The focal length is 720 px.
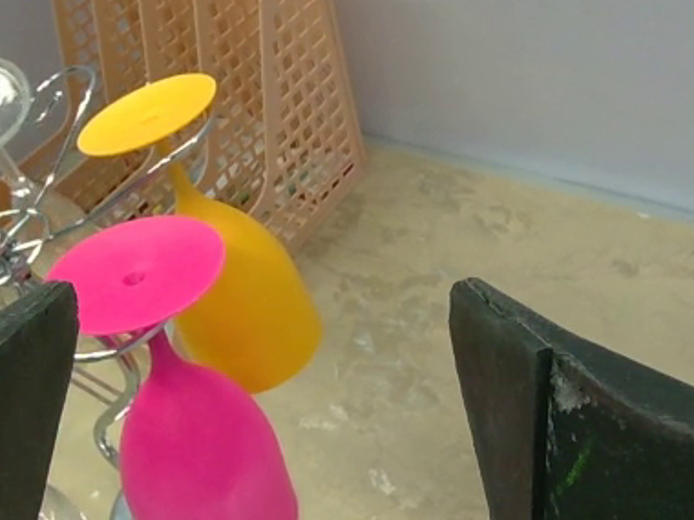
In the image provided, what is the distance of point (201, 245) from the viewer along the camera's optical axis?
0.941ft

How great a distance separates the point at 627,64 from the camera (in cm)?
64.0

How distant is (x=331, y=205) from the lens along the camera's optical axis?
0.770 m

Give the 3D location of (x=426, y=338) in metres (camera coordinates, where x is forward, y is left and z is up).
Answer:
(0.648, -0.068, -0.068)

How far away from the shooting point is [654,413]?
0.271ft

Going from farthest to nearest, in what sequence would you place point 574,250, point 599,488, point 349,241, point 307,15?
1. point 349,241
2. point 574,250
3. point 307,15
4. point 599,488

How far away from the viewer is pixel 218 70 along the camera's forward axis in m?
0.686

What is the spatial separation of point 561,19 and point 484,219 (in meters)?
0.201

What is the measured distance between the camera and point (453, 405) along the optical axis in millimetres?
599

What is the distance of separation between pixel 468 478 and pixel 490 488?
0.447m

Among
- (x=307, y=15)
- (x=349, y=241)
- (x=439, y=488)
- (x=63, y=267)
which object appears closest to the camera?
(x=63, y=267)

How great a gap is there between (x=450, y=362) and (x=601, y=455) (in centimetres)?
54.7

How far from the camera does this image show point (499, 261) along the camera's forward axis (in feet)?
2.265

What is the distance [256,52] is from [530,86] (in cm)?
27.1

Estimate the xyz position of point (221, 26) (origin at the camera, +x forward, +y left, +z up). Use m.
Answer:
(0.670, 0.120, 0.225)

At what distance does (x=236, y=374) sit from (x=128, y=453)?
0.095m

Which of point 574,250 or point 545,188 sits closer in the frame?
point 574,250

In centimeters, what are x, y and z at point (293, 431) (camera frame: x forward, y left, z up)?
(60.9, 4.6, -14.3)

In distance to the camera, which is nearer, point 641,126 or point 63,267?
point 63,267

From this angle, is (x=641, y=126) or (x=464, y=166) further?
(x=464, y=166)

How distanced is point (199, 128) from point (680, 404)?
0.278 meters

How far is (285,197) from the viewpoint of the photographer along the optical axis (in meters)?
0.705

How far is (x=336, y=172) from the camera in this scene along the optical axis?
759 mm
